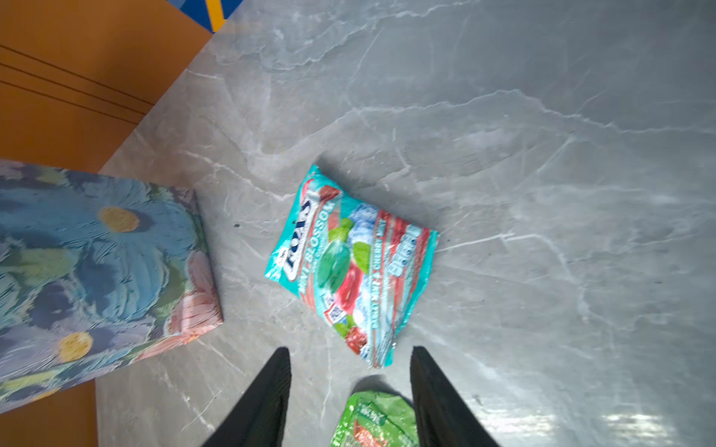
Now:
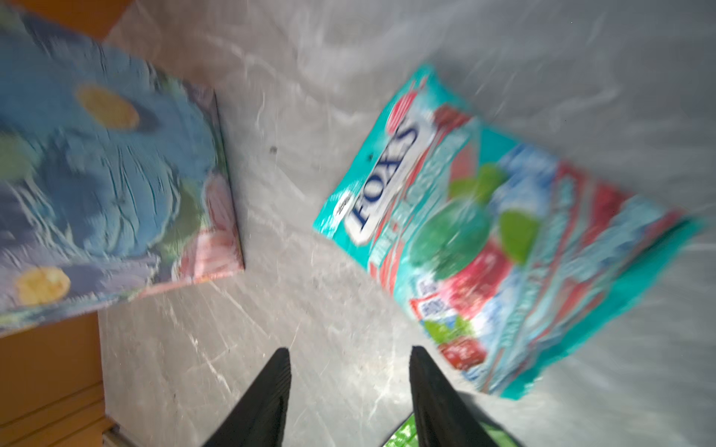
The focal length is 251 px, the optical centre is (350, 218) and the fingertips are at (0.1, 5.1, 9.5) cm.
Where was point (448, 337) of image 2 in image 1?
[346, 331]
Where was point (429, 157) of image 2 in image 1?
[317, 218]
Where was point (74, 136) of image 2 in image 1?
[98, 242]
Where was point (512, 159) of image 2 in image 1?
[355, 213]
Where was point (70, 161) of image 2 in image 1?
[95, 259]
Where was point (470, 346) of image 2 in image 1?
[356, 333]
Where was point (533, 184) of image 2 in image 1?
[365, 225]
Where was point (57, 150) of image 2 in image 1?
[88, 253]
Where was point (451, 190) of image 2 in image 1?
[329, 236]
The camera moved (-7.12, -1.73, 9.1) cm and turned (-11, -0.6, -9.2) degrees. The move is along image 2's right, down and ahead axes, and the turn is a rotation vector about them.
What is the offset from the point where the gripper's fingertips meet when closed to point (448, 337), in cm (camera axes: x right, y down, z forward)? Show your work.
In image 1: (346, 331)
Lens distortion: small
Corrected for the turn = (346, 331) rotated by (11, 0.6, 9.2) degrees = (336, 275)
Parallax in x = 336 - 448 = -112 px
Pixels from centre = 336 - 350 = -14 px
Depth = (focal length * move right - pixels from centre * move ahead) / parallax = (251 * (-7.12) - (-14) * 9.1) / (-112) = (-1787.12 - (-127.4)) / (-112) = -1659.72 / (-112) = 14.8 cm
Right of the camera ~ 5.8 cm
Down from the camera ~ 6.6 cm
Offset = (right, down, depth) - fingertips = (5.8, 6.6, 14.8) - (0.1, 5.1, 9.5) = (5.7, 1.5, 5.3) cm
Between the fingers? no
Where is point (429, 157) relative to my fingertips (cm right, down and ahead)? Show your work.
In image 1: (317, 218)
Lens distortion: small
Corrected for the turn = (317, 218) rotated by (11, 0.6, 9.2) degrees = (323, 164)
Parallax in x = 323 - 429 = -106 px
Pixels from centre = 323 - 350 = -27 px
Depth = (focal length * move right - pixels from centre * move ahead) / parallax = (251 * (-7.12) - (-27) * 9.1) / (-106) = (-1787.12 - (-245.7)) / (-106) = -1541.42 / (-106) = 14.5 cm
Right of the camera ~ 4.6 cm
Down from the camera ~ -3.3 cm
Offset = (right, down, depth) - fingertips = (4.6, -3.3, 14.5) - (0.1, 5.1, 9.5) = (4.5, -8.4, 5.0) cm
Between the fingers? no
